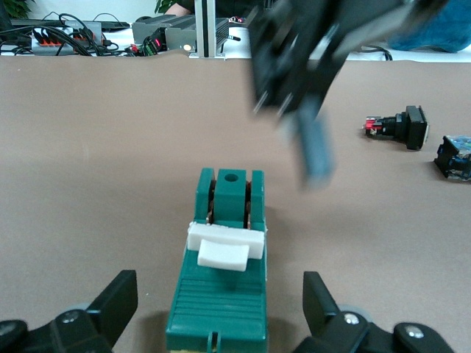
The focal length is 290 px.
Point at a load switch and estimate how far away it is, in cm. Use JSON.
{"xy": [221, 283], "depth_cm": 13.5}
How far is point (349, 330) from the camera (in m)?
0.098
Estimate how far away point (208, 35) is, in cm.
59.8
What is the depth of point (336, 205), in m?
0.231
